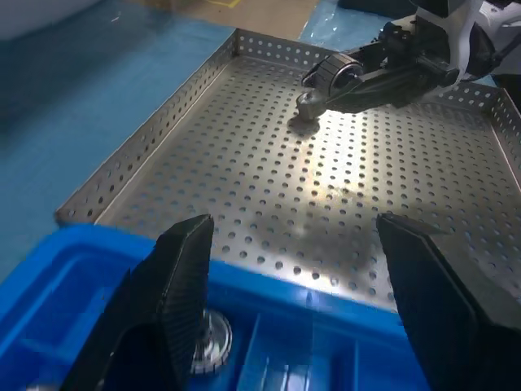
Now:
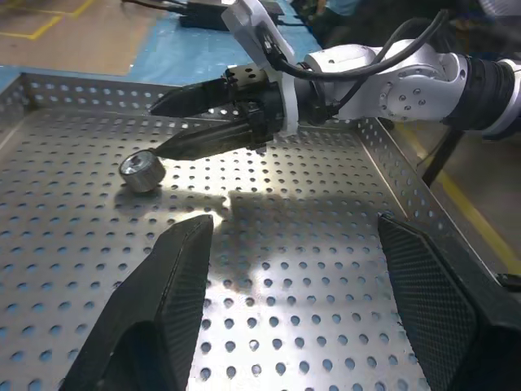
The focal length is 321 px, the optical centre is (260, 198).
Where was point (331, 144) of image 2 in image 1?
[462, 122]
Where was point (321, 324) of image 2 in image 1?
hidden
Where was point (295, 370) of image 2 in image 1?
hidden
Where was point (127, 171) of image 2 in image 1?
[301, 102]
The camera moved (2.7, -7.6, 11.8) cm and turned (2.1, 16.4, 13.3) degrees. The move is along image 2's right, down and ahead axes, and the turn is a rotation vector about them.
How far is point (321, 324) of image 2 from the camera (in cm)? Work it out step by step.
Same point in image 1: hidden, so can't triangulate
Depth by eye ≈ 22.4 cm
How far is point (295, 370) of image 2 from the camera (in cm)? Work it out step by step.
Same point in image 1: hidden, so can't triangulate
Depth by eye ≈ 19.9 cm
